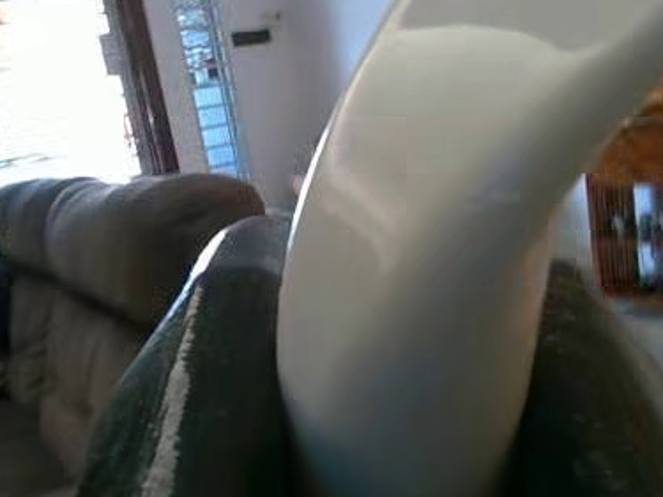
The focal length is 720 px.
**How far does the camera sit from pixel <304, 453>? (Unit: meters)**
It's 0.060 m away.

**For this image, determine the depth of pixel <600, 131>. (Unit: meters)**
About 0.068 m.

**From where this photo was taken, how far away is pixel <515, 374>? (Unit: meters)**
Looks like 0.057 m.

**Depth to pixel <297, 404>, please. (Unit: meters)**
Pixel <297, 404> sits about 0.060 m away.

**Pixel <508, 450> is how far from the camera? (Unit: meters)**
Approximately 0.061 m.

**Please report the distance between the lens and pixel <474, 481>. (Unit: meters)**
Maybe 0.060 m.

